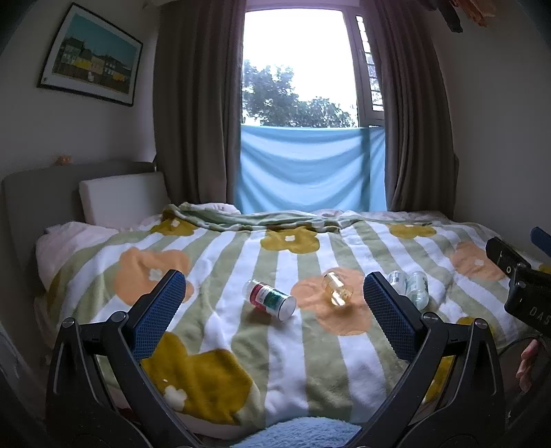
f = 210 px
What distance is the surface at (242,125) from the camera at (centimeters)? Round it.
That's 136 cm.

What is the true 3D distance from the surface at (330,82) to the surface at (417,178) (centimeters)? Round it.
That's roughly 94 cm.

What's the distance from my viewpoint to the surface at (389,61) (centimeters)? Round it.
Depth: 105 cm.

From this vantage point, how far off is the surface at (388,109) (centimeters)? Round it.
Estimated at 117 cm.

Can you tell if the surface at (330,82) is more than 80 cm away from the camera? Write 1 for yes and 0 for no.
1

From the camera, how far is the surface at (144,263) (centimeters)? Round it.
Roughly 55 cm from the viewpoint.

